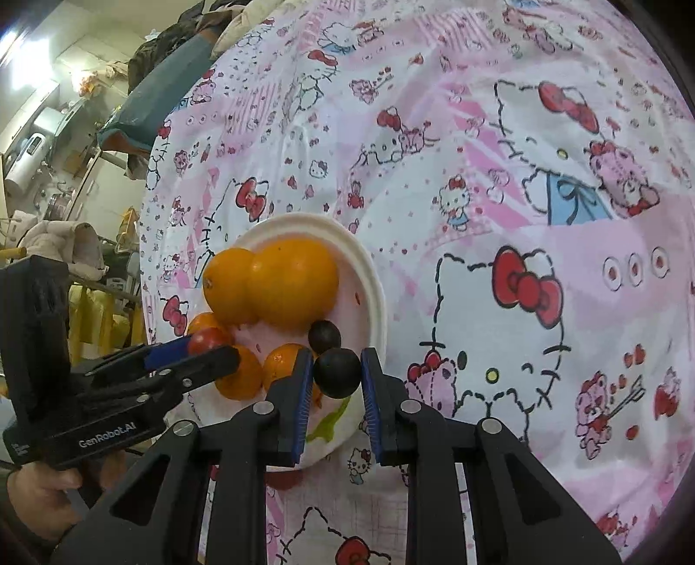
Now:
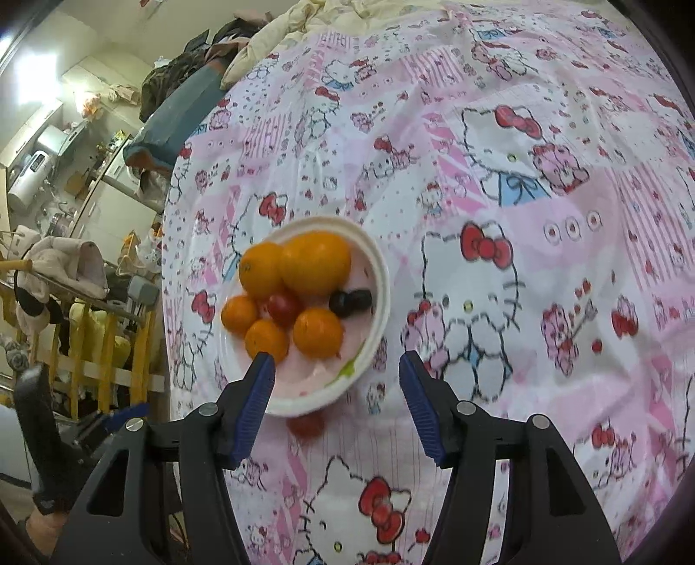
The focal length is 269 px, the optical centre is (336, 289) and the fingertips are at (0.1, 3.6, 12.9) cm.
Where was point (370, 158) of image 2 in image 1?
[371, 137]
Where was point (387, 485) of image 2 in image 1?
[366, 546]
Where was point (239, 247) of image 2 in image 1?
[213, 245]
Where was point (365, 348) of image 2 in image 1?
[351, 406]
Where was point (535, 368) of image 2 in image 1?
[559, 449]
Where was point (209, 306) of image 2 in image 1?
[181, 315]
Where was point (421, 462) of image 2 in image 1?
[404, 534]
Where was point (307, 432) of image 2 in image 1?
[283, 477]
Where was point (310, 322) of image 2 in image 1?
[285, 360]
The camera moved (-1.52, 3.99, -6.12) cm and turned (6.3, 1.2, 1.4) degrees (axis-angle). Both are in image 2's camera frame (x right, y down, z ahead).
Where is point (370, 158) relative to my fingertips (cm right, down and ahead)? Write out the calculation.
Same point in image 1: (371, 137)
Lens distortion: too large to triangulate
Depth ≈ 27.0 cm
Right of the camera ≈ 3.8 cm
Down from the camera ≈ -14.4 cm
From the fingertips = (right, down, depth) - fingertips = (3.8, -14.4, 27.0) - (0.1, 3.6, 12.9) = (3.7, -18.0, 14.1) cm
Between the fingers? no
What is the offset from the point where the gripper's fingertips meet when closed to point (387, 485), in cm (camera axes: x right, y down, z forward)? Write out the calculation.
Same point in image 1: (366, 546)
Lens distortion: too large to triangulate
Depth ≈ 16.0 cm
Right of the camera ≈ 3.8 cm
Down from the camera ≈ 14.7 cm
From the fingertips = (right, down, depth) - fingertips = (3.8, 14.7, 16.0) - (0.1, 3.6, 12.9) = (3.7, 11.1, 3.1) cm
Between the fingers? no
